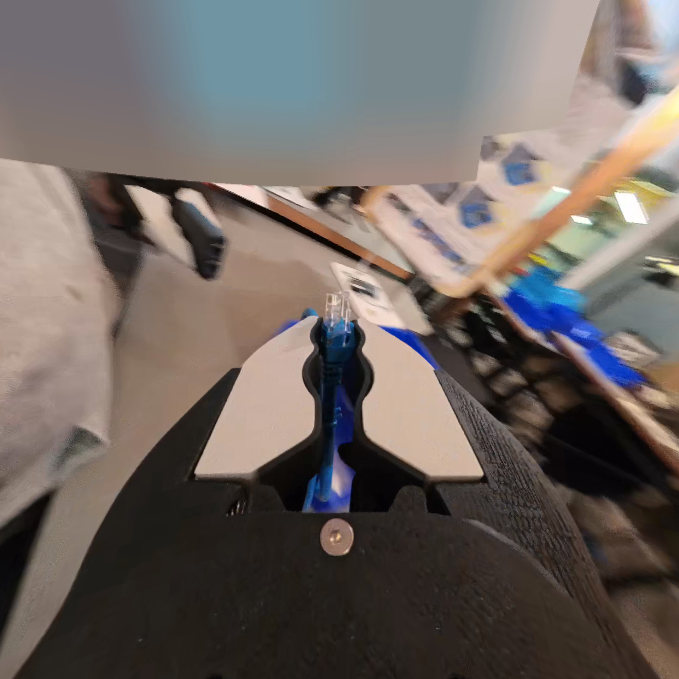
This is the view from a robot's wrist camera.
Input: what depth is point (224, 220) at
(in m)
Output: 0.60
Input: How far away does point (189, 572) sit from the point where this was shot, in m?
Output: 0.05
Input: Straight-line distance, point (603, 580) to point (189, 572), in m?
Output: 2.31
Input: Looking at this photo, is point (657, 307) farther from the camera than point (656, 430)? Yes or no?
Output: yes
Input: How far back is point (603, 580) relative to point (266, 353), as seen by the camera, in m?
Output: 1.36
Input: How far is point (669, 99) from me, looking through this camera, in m?
Output: 2.03
